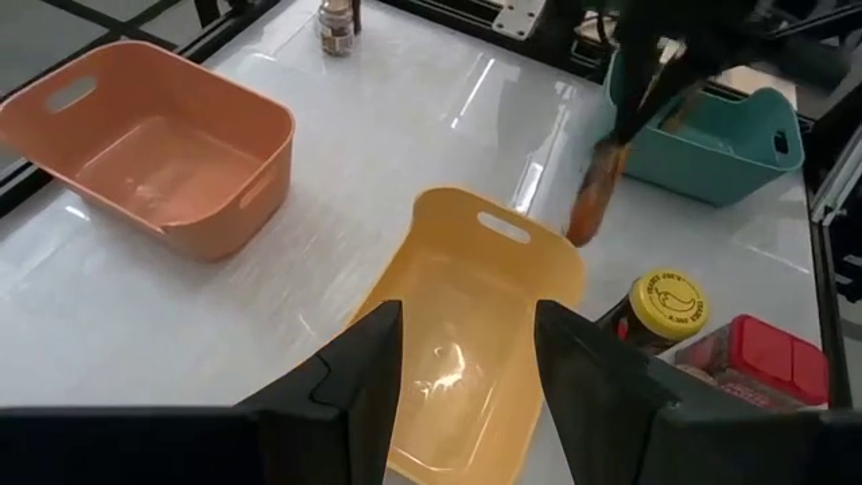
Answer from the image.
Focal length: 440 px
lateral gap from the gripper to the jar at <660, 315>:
Right: 14 cm.
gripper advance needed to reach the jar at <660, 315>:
15 cm.
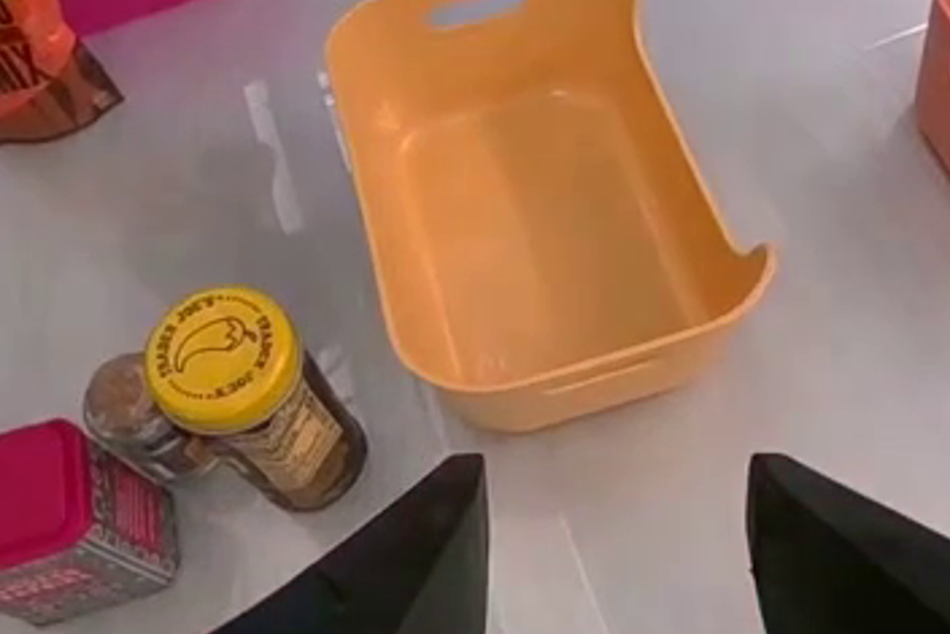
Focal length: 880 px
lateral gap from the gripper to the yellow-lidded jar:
Left: 11 cm.
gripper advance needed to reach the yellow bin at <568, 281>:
29 cm.
